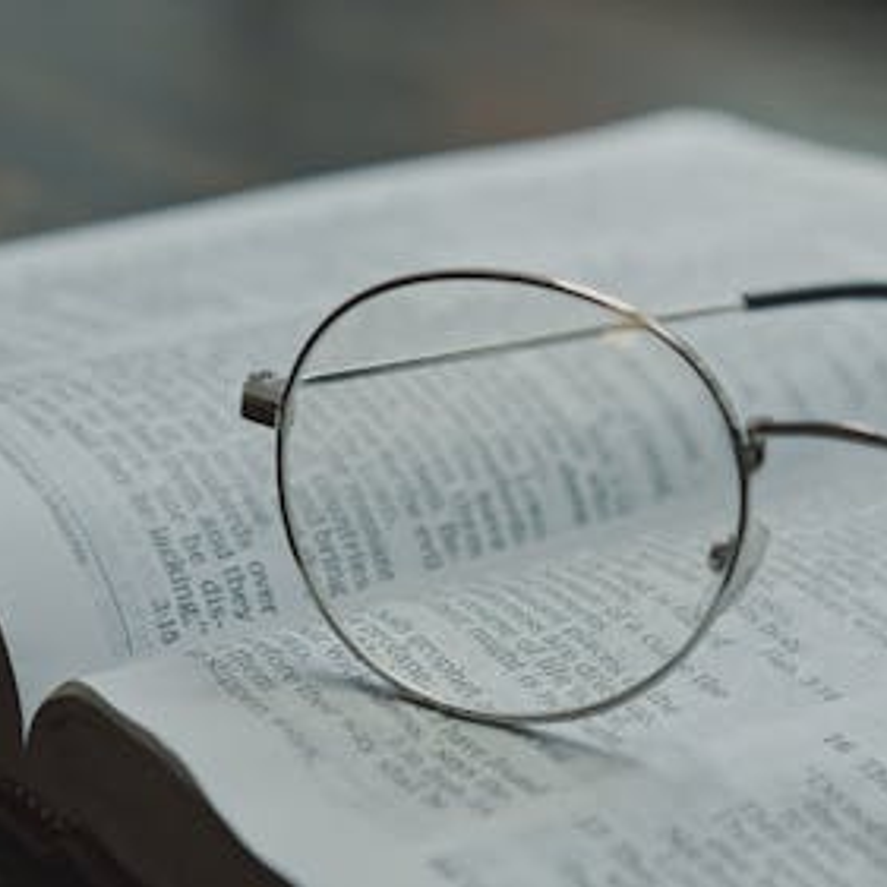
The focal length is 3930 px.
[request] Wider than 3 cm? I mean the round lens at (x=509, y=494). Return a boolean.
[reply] true
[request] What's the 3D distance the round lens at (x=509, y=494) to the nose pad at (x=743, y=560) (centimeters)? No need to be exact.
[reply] 4 cm
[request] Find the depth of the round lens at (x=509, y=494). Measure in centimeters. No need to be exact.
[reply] 46 cm
